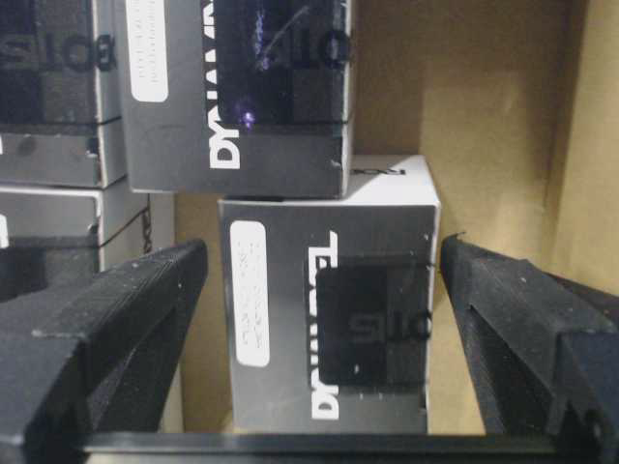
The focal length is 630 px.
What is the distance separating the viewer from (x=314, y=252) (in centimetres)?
13.6

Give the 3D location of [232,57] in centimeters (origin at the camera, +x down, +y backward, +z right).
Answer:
(-3.7, -12.7, -1.5)

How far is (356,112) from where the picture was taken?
17.8 centimetres

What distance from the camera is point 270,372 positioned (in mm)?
146

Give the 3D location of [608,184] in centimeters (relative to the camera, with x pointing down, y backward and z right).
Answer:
(-1.2, -13.5, 6.5)

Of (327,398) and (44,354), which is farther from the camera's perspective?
(327,398)

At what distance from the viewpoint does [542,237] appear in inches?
7.16

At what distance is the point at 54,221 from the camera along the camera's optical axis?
13.9 cm

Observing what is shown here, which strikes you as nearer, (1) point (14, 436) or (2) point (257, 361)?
(1) point (14, 436)

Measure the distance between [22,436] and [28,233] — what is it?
76mm

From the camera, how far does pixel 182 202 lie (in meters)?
0.192

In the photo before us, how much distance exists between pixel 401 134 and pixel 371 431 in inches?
3.22

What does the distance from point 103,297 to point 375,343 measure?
0.205 feet

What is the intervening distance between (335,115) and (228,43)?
0.085 feet

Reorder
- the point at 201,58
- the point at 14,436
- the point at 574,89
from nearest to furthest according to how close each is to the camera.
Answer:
the point at 14,436, the point at 201,58, the point at 574,89

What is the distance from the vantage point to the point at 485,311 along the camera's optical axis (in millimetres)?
131

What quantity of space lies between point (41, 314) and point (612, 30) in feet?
0.424

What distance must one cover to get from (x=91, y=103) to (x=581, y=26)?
0.119 meters

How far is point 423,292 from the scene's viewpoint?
5.35 inches

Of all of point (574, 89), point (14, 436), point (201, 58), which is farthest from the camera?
point (574, 89)

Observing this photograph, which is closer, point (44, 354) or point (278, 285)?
point (44, 354)

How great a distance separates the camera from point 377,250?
13.4 cm

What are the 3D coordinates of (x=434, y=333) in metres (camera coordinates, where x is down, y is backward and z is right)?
(0.029, -0.196, 0.040)
